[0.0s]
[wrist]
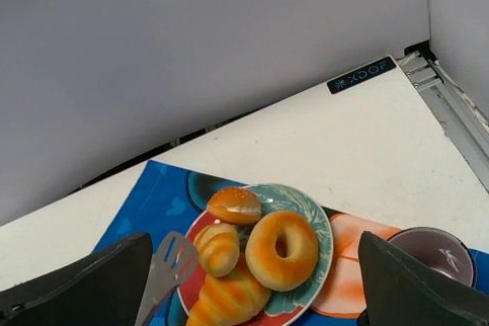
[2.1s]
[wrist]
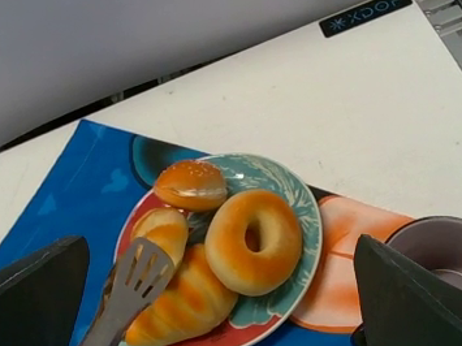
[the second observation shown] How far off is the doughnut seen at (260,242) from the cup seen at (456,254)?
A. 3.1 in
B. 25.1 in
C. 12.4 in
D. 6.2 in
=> D.
